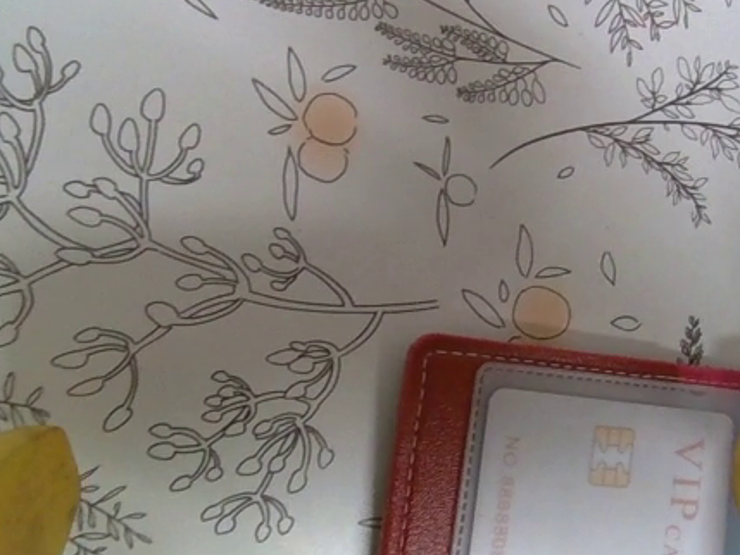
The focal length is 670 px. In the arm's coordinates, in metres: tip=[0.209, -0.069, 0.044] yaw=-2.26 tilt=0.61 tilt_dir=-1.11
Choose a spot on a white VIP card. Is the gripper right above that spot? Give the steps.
White VIP card: at (595, 516)
Where the gripper would land: (356, 405)
Gap right in the picture ≈ 0.046 m
Gap up in the picture ≈ -0.023 m
Picture right, in the arm's axes = (cos(yaw), sin(yaw)) = (cos(-2.26), sin(-2.26)) = (-0.636, -0.772)
Picture up, in the arm's axes = (-sin(yaw), cos(yaw)) = (0.772, -0.636)
Move = gap right · picture right + gap up · picture up = 0.046 · (-0.636, -0.772) + (-0.023) · (0.772, -0.636) = (-0.047, -0.021) m
Goal = tip + move = (0.209, -0.069) + (-0.047, -0.021) = (0.162, -0.090) m
Length of the move = √((-0.047)² + (-0.021)²) = 0.051 m
Lined up (within 0.02 m)? 0.051 ≥ 0.02, so no
